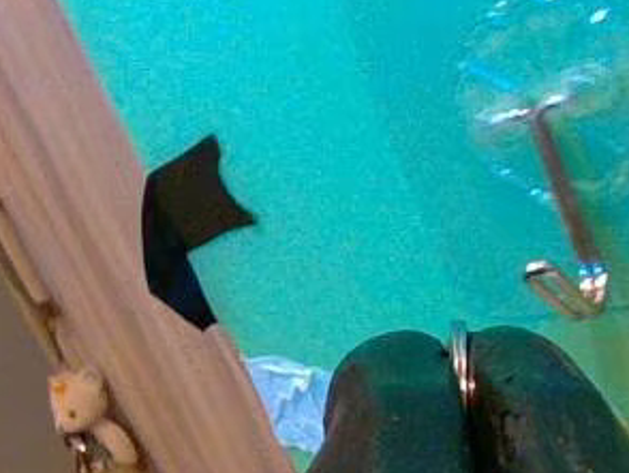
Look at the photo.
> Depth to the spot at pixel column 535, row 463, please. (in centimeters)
6.7 centimeters
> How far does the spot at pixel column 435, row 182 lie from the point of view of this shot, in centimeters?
12.8 centimeters
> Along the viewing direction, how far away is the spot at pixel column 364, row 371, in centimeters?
8.1 centimeters
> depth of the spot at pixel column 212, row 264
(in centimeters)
19.1 centimeters
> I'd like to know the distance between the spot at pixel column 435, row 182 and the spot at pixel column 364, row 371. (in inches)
2.1 inches
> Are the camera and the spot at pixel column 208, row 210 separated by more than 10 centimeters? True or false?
True
